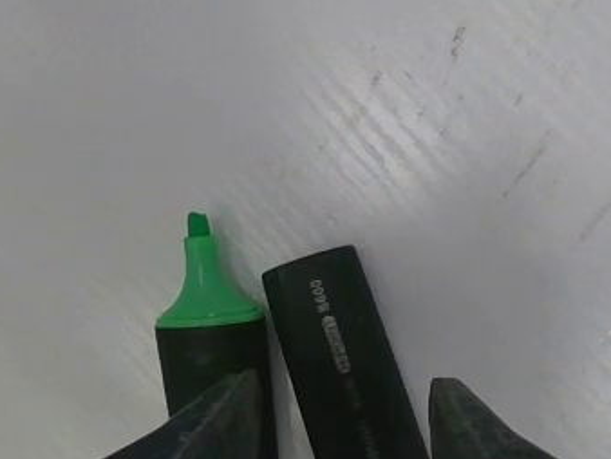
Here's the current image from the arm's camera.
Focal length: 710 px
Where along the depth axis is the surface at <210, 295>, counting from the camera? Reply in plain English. Around 6.7 inches.
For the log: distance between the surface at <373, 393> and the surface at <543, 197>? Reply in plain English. Around 2.4 inches, point to point.
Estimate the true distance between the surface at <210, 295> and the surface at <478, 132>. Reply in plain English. Somewhere around 2.9 inches.
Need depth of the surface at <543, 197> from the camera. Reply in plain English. 6.5 inches or so.
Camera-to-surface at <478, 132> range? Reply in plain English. Around 6.6 inches.
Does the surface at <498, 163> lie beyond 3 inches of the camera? yes
